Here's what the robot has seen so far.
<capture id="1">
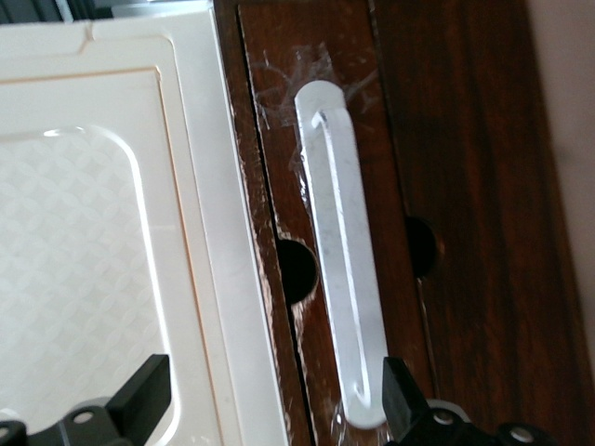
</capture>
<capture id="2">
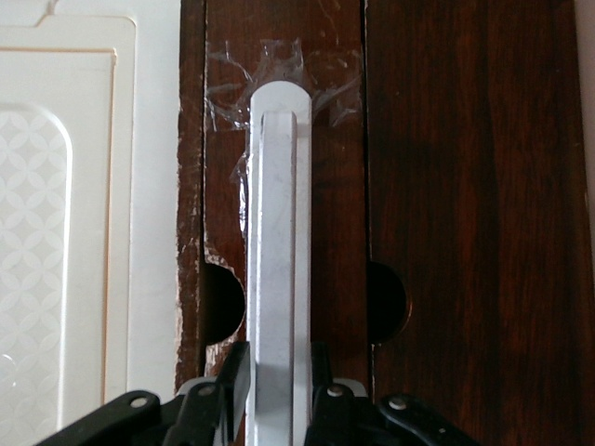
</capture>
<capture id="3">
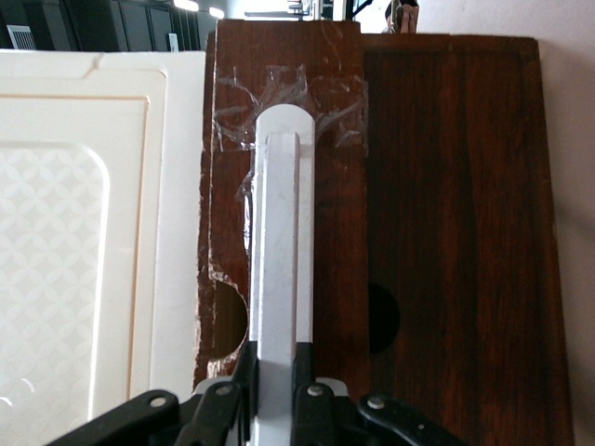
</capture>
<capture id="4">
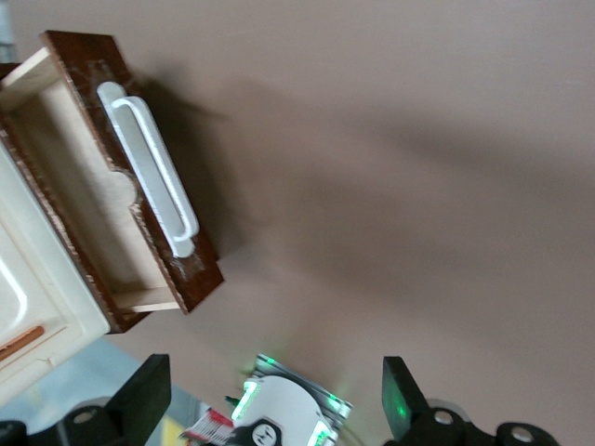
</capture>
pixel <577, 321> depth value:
42.9 centimeters
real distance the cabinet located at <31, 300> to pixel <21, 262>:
4.4 centimeters
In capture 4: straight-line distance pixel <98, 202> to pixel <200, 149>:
17.0 centimeters
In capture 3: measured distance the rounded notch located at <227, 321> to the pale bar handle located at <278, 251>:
7.8 centimeters
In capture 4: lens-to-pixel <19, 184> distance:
41.7 centimeters
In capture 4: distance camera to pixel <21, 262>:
40.6 centimeters
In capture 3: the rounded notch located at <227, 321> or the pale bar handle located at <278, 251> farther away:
The rounded notch
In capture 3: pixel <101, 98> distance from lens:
23.4 centimeters
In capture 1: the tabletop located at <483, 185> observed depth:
23.4 centimeters
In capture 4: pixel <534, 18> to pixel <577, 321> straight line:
34.1 centimeters
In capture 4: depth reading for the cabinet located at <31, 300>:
40.6 centimeters
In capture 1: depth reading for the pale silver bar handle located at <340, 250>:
21.0 centimeters
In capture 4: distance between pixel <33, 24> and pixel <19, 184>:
35.2 centimeters
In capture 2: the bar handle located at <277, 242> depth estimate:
15.6 centimeters
